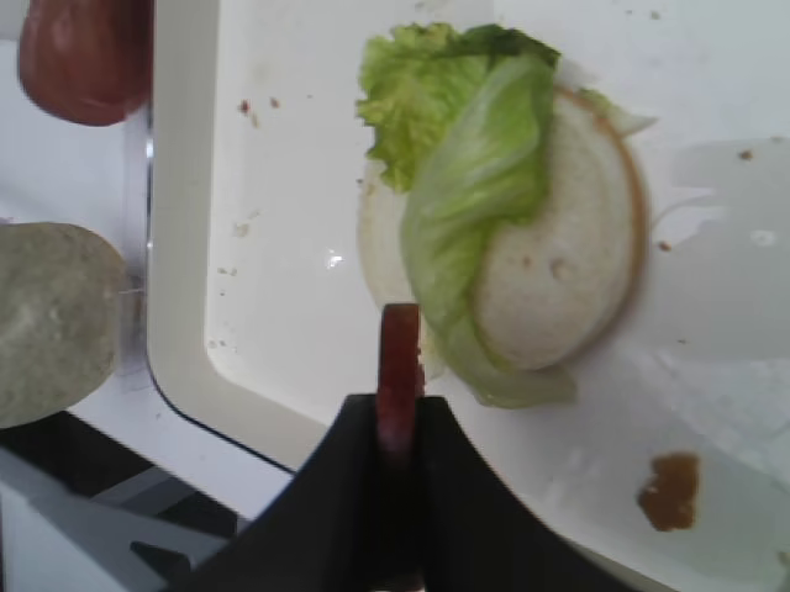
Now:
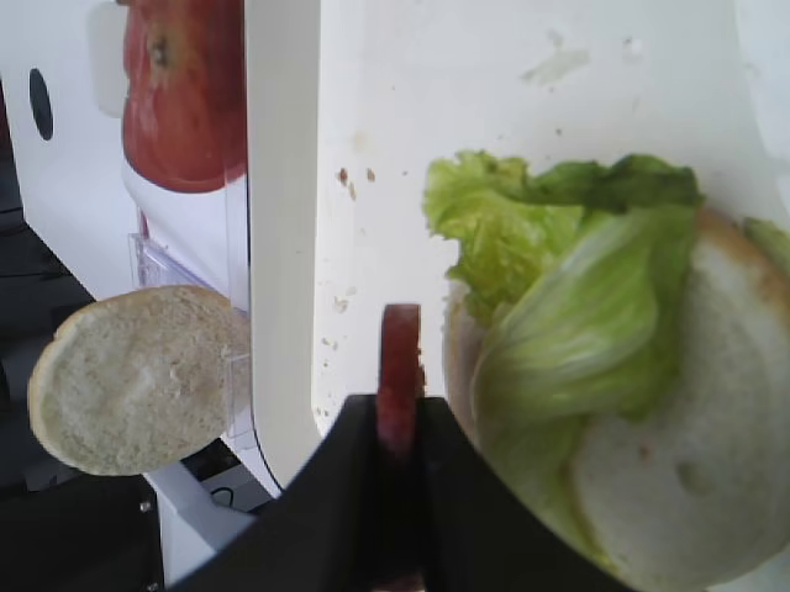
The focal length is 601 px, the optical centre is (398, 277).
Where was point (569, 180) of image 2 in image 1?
[480, 36]
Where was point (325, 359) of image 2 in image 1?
[221, 289]
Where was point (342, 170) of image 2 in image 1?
[244, 102]
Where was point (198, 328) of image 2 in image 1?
[80, 267]
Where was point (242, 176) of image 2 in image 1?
[142, 108]
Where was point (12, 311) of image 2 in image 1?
out of view
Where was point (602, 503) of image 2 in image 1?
[496, 314]
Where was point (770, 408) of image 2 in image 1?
[608, 201]
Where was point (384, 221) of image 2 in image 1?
[290, 140]
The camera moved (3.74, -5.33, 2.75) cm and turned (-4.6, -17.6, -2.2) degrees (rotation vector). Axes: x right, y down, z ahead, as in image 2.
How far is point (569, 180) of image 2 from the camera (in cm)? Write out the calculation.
Same point in image 1: (480, 36)
Lens distortion: small
With the camera's turn undone = (480, 36) rotated by (4.6, 17.6, 2.2) degrees = (703, -43)
Disparity in y = -43 - 180 = -223 px
Pixels from centre = -43 - 277 = -320 px
Depth = (focal length * move down - pixels from centre * move ahead) / disparity = (601 * (-5.33) - (-320) * 2.75) / (-223) = (-3203.33 - (-880)) / (-223) = -2323.33 / (-223) = 10.4 cm
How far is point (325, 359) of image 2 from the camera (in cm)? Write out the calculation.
Same point in image 1: (221, 289)
Lens distortion: small
With the camera's turn undone = (221, 289) rotated by (4.6, 17.6, 2.2) degrees = (411, 238)
Disparity in y = 238 - 359 = -121 px
Pixels from centre = 238 - 277 = -39 px
Depth = (focal length * move down - pixels from centre * move ahead) / disparity = (601 * (-5.33) - (-39) * 2.75) / (-121) = (-3203.33 - (-107.25)) / (-121) = -3096.08 / (-121) = 25.6 cm
